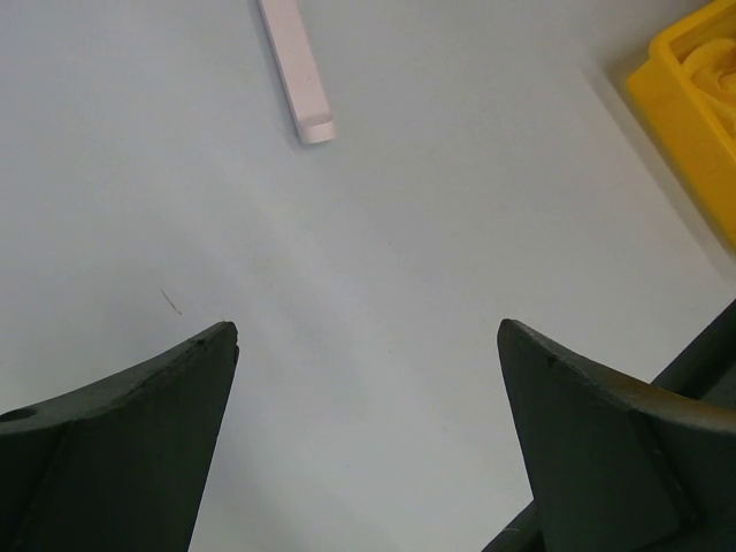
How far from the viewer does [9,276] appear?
1.096 ft

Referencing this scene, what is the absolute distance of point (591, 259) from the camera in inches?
16.61

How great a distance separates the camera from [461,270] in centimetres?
39.8

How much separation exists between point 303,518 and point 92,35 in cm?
42.9

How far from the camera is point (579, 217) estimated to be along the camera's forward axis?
426mm

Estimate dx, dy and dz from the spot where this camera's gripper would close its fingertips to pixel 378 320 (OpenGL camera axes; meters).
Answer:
(0.008, -0.017, -0.229)

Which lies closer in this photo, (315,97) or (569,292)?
(315,97)

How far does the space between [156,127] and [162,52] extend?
6.8 cm

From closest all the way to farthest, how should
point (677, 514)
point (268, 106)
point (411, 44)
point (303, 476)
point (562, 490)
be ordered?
1. point (677, 514)
2. point (562, 490)
3. point (303, 476)
4. point (268, 106)
5. point (411, 44)

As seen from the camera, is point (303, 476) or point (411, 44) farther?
point (411, 44)

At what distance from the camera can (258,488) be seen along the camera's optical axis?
1.126 ft

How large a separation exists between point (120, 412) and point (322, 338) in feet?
0.945

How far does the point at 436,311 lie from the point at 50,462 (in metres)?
0.340

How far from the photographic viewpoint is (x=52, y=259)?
0.341m

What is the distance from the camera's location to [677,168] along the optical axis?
1.480 feet

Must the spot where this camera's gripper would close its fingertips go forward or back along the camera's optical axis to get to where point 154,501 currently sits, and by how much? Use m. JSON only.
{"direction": "back", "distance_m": 0.056}

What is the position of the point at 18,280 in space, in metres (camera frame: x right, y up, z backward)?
(-0.266, 0.000, -0.335)

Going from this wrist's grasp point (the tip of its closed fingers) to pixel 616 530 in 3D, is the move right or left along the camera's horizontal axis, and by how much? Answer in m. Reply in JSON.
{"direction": "right", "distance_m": 0.046}

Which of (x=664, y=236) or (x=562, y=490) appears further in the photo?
(x=664, y=236)

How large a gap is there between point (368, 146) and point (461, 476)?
294 mm

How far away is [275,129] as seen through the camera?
0.386m

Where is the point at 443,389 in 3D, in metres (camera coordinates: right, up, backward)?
(0.060, -0.093, -0.380)

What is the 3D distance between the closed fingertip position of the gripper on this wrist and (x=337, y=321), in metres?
0.225

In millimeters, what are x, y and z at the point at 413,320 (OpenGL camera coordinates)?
(35, -35, -384)

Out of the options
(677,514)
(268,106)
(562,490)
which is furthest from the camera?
(268,106)

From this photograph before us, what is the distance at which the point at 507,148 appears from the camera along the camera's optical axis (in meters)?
0.423

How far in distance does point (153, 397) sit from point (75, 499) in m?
0.026
